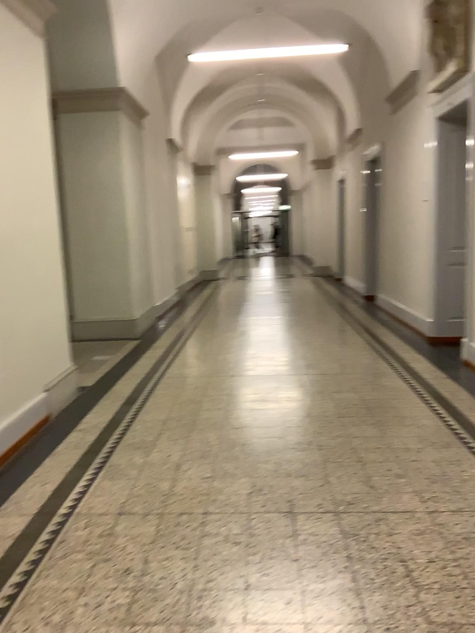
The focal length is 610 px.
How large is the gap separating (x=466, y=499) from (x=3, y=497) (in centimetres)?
224

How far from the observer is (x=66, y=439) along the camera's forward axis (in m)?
3.85

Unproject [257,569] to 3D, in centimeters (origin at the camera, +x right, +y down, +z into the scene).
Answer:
(8, 97, 235)

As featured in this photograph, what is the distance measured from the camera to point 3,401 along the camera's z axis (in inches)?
143

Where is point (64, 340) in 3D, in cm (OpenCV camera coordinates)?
(-141, 20, 495)

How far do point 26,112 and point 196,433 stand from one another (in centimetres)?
247

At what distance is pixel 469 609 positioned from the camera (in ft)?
6.81

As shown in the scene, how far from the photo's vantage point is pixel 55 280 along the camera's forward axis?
4.77 m

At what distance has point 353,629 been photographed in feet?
6.52

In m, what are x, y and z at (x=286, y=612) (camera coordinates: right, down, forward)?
(0.17, 1.00, 2.08)

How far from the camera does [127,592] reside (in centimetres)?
223

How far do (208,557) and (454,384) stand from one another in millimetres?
3074

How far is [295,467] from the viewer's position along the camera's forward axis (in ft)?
10.9

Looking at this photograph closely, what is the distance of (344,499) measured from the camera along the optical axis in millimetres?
2918

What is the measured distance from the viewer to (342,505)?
286 centimetres

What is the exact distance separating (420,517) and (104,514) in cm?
143
